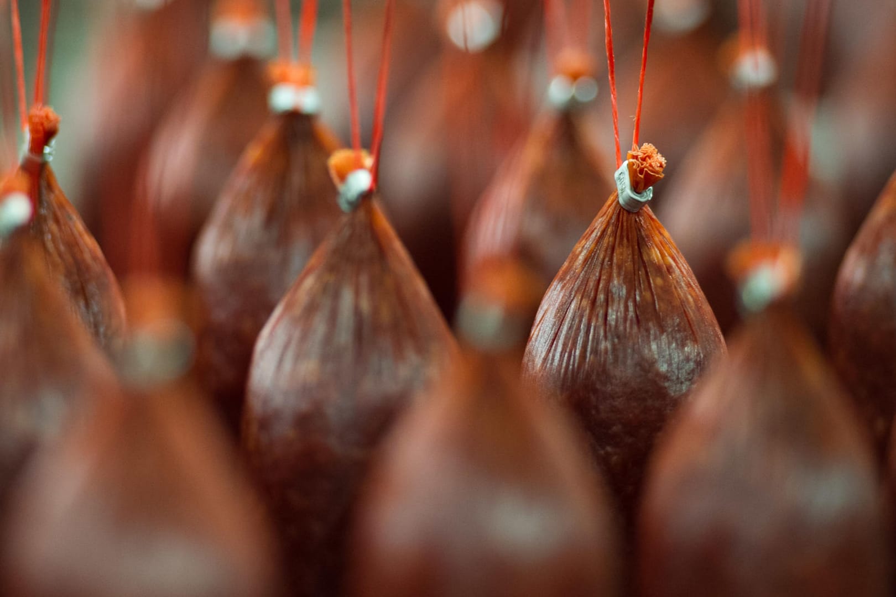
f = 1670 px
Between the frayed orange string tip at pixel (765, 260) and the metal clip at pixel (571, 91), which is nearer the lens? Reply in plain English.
The frayed orange string tip is closest.
